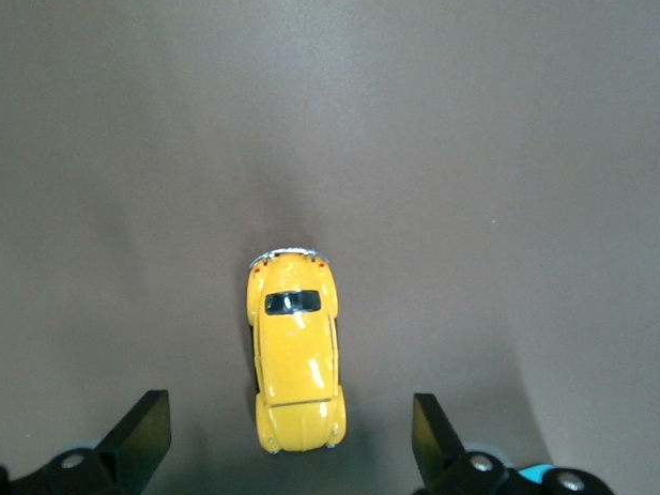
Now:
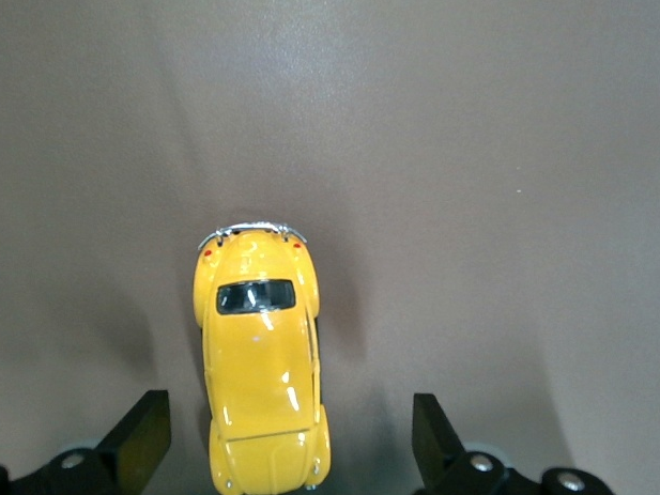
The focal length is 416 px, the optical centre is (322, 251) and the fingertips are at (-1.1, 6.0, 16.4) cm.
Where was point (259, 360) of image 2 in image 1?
[294, 348]
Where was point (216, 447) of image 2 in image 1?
[262, 413]
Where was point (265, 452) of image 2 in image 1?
[298, 416]
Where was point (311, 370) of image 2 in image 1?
[332, 357]
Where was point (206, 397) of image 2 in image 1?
[255, 376]
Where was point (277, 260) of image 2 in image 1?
[307, 276]
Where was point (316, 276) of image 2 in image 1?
[335, 287]
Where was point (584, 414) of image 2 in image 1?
[550, 398]
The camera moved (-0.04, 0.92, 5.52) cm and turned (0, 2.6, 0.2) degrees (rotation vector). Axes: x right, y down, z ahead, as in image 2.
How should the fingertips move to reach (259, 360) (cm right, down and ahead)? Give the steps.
Same point in image 1: (294, 348)
Lens distortion: small
Without the rotation = (294, 348) rotated by (0, -2.6, -0.2) degrees = (275, 349)
Shift in x = 275 − 259 = 16 px
Pixels from centre = 275 − 322 = -47 px
Depth = (focal length × move right − pixels from centre × move ahead) ÷ shift = (416 × (-0.04) − (-47) × 5.52) ÷ 16 = (-16.64 − (-259.44)) ÷ 16 = 242.8 ÷ 16 = 15.2 cm
Right of the camera = (x − centre x) × depth ÷ focal length = (259 − 322) × 15.2 ÷ 416 = -2.3 cm
Down from the camera = (y − centre y) × depth ÷ focal length = (360 − 251) × 15.2 ÷ 416 = 4.0 cm
From the fingertips = (right, down, depth) − fingertips = (-2.3, 4.0, 15.2) − (-1.1, 6.0, 16.4) = (-1.2, -2.0, -1.2) cm
Between the fingers? no
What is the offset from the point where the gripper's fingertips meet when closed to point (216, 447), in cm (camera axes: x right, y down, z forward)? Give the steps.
Same point in image 1: (262, 413)
Lens distortion: small
Without the rotation = (262, 413) rotated by (0, -2.6, -0.2) degrees = (243, 414)
Shift in y = 414 − 447 = -33 px
Pixels from centre = 414 − 251 = 163 px
Depth = (focal length × move down − pixels from centre × move ahead) ÷ shift = (416 × 0.92 − 163 × 5.52) ÷ (-33) = (382.72 − 899.76) ÷ (-33) = -517.04 ÷ (-33) = 15.7 cm
Right of the camera = (x − centre x) × depth ÷ focal length = (216 − 322) × 15.7 ÷ 416 = -4.0 cm
Down from the camera = (y − centre y) × depth ÷ focal length = (447 − 251) × 15.7 ÷ 416 = 7.4 cm
From the fingertips = (right, down, depth) − fingertips = (-4.0, 7.4, 15.7) − (-1.1, 6.0, 16.4) = (-2.9, 1.4, -0.7) cm
Between the fingers? maybe
